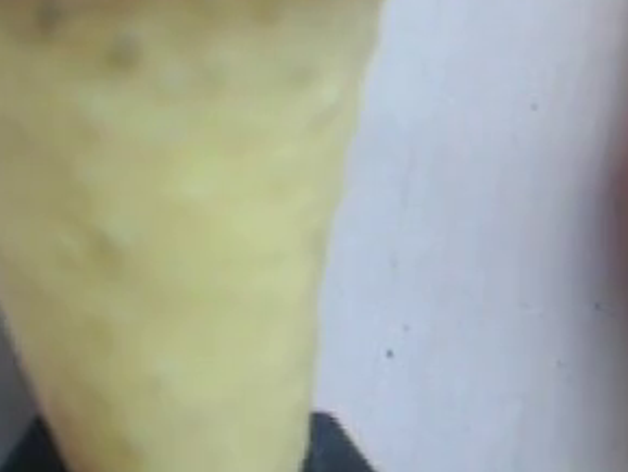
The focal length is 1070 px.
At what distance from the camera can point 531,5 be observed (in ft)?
0.514

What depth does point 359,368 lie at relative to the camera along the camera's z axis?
0.156 metres

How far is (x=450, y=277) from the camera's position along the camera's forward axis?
0.161 meters

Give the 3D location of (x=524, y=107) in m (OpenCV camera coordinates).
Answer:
(0.030, -0.019, 0.160)

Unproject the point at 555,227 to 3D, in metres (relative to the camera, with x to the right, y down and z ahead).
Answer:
(0.036, -0.001, 0.168)

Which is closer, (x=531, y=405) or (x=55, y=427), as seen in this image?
(x=55, y=427)

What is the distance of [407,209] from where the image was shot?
154 mm

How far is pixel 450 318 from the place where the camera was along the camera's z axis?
162 millimetres

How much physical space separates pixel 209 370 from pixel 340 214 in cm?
6.6

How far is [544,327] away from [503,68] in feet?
0.137

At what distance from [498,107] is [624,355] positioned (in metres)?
0.050

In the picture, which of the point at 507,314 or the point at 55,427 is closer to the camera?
the point at 55,427

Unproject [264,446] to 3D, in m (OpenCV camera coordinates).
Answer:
(-0.004, 0.018, 0.092)

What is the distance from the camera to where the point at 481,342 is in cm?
16.6

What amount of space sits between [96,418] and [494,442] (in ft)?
0.320

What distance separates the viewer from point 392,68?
5.82 inches

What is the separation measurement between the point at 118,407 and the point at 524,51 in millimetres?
94

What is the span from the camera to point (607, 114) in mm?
168

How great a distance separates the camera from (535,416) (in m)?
0.175
